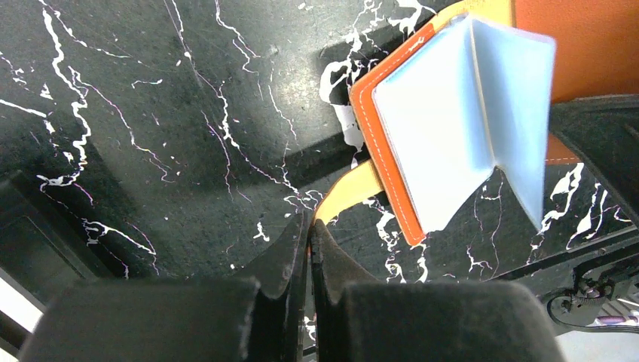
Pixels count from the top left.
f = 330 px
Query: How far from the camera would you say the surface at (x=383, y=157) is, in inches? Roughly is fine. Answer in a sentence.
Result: Seen from the camera, the surface at (x=383, y=157) lies at a depth of 6in.
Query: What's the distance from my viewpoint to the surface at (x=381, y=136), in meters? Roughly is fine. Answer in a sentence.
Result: From the viewpoint of this photo, the surface at (x=381, y=136) is 0.14m away.
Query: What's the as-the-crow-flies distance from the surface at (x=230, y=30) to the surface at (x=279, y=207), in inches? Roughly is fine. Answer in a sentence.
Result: The distance of the surface at (x=230, y=30) from the surface at (x=279, y=207) is about 4in.
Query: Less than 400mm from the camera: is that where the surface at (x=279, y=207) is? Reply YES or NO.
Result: YES
